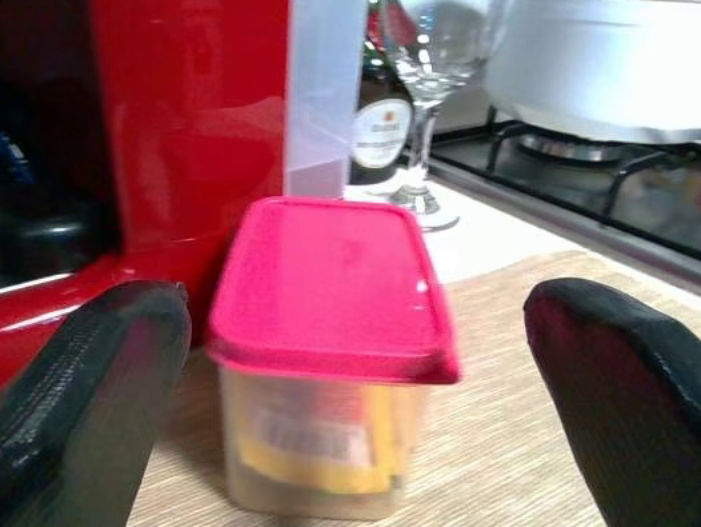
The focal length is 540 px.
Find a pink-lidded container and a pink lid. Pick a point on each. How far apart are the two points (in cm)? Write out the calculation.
Pink-lidded container: pixel (331, 335), depth ≈ 14.2 cm
Pink lid: pixel (331, 294), depth ≈ 15.9 cm
Offset in the image plane ≈ 1.0 cm
Depth offset = 15.9 - 14.2 = 1.7 cm
Straight-line distance = √(offset in the image plane² + depth offset²) = √(1.0² + 1.7²) = 2.0 cm
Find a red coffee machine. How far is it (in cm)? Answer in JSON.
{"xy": [183, 60], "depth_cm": 18.0}
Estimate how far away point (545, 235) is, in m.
0.36
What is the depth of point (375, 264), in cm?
17.5
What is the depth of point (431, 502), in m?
0.17
